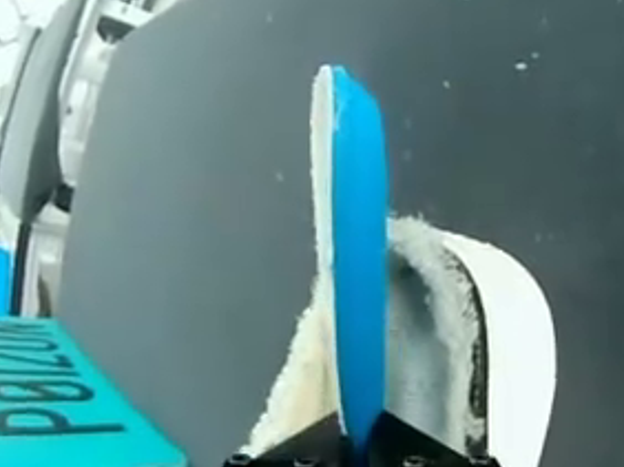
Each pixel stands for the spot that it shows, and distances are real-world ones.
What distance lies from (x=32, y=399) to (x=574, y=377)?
14.36 inches

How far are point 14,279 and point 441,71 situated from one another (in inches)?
50.84

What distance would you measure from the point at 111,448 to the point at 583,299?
29.0cm

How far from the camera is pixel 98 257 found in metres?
0.453

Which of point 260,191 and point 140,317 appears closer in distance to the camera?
point 260,191

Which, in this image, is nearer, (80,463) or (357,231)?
(357,231)

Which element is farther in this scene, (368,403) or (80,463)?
(80,463)

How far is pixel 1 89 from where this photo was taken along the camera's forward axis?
155.25 inches

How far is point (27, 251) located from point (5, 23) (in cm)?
423.8

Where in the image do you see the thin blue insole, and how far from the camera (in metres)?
(350, 240), 0.095 metres

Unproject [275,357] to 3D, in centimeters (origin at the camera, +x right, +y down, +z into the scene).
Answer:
(-1.9, 6.4, 23.6)

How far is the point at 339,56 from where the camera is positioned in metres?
0.238

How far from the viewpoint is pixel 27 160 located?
1.052m

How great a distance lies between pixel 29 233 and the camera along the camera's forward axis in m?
1.099

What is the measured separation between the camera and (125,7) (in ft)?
3.581

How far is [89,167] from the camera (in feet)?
1.757

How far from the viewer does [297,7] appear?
0.276 m

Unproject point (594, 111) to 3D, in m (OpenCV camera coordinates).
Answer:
(0.099, -0.044, 0.140)
